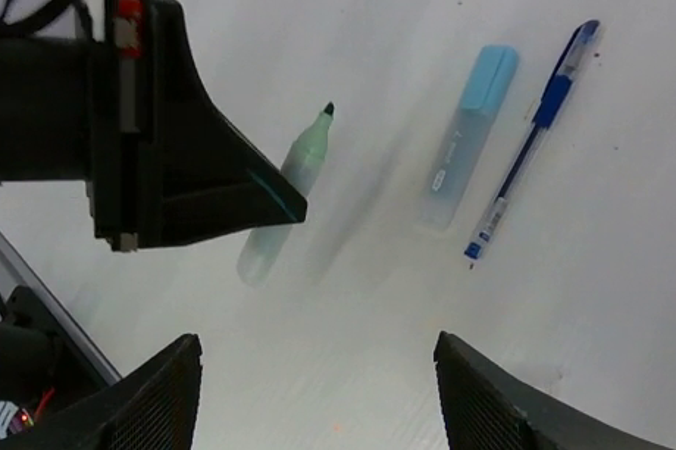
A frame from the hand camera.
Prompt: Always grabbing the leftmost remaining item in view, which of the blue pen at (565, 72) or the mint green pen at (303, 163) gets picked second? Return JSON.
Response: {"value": "the blue pen"}

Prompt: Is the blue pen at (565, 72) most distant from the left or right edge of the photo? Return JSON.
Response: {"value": "left"}

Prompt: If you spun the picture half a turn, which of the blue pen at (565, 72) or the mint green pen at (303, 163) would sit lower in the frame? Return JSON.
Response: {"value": "the blue pen"}

